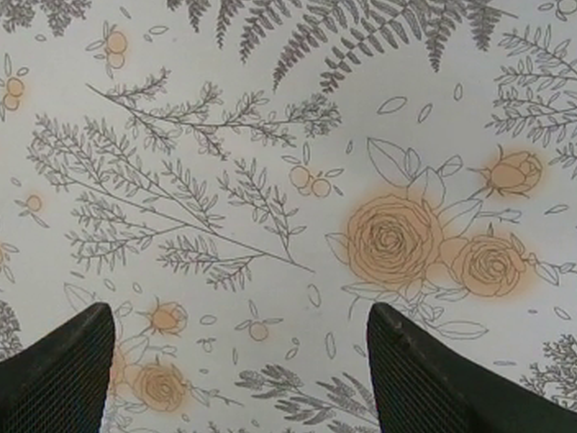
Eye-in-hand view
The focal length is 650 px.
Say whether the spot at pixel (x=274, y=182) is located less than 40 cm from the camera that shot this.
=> Yes.
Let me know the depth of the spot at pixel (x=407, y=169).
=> 27 cm.
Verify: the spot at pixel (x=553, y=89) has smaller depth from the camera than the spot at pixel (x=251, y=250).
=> Yes.
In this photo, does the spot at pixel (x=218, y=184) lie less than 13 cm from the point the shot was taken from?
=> No.
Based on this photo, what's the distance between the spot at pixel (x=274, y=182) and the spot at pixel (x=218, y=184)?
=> 3 cm.
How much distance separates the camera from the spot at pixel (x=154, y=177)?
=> 30 cm.
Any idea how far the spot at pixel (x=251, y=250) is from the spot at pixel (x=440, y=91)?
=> 11 cm.
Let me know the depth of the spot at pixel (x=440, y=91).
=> 26 cm.
